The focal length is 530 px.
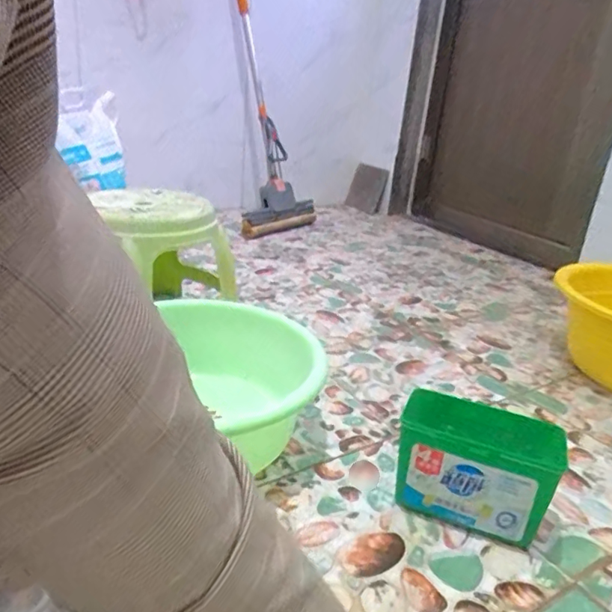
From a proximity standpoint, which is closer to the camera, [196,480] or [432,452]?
[196,480]

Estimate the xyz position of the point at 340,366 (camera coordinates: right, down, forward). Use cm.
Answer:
(6.5, 11.7, 101.9)

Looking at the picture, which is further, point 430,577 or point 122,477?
point 430,577

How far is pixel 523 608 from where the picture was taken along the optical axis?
559 millimetres

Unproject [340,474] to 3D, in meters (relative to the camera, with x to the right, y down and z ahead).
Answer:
(0.047, 0.232, 0.731)

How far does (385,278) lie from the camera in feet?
5.085

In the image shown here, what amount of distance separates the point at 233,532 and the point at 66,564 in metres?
0.066

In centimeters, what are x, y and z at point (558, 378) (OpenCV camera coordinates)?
(49.3, 14.2, 103.6)

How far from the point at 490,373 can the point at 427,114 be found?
1.592m

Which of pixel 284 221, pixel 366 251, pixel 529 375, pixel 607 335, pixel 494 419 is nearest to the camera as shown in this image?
pixel 494 419

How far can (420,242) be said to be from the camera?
6.193 ft

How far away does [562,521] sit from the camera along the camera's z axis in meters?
0.677

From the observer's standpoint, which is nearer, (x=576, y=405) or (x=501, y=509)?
(x=501, y=509)

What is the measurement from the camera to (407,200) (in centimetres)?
238.3

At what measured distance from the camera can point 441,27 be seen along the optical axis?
206.5 cm

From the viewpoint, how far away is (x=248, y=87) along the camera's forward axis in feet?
6.045

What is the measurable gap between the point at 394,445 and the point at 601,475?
296mm

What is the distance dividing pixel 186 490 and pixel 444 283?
1.379 metres

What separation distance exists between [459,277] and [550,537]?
3.307 feet

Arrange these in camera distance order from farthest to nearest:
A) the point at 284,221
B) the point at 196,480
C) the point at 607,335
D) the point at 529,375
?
the point at 284,221, the point at 529,375, the point at 607,335, the point at 196,480

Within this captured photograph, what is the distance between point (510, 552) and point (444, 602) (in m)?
0.116

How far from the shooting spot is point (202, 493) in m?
0.207

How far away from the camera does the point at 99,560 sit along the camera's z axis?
18.1 cm
